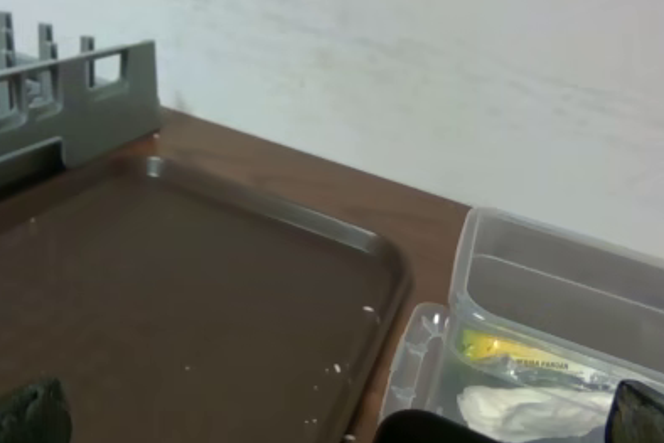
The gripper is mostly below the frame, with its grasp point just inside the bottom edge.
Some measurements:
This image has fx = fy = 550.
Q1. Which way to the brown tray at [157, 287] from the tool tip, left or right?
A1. Left.

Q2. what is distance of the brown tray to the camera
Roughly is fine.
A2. 38 cm.

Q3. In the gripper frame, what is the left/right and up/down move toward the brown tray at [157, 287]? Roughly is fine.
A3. 12 cm to the left, then 12 cm down.

